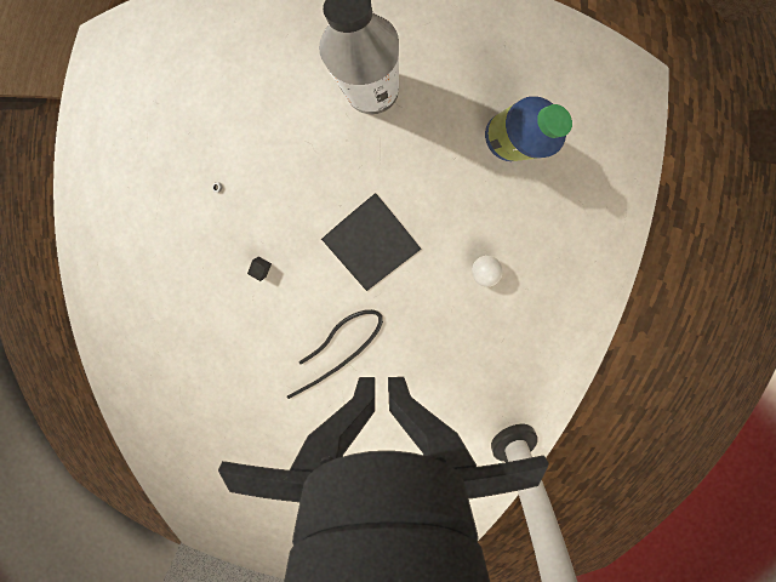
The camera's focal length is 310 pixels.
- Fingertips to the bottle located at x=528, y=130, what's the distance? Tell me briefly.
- About 25.1 centimeters.
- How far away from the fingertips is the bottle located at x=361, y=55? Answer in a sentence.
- It measures 21.8 centimeters.
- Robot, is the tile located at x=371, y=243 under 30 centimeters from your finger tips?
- yes
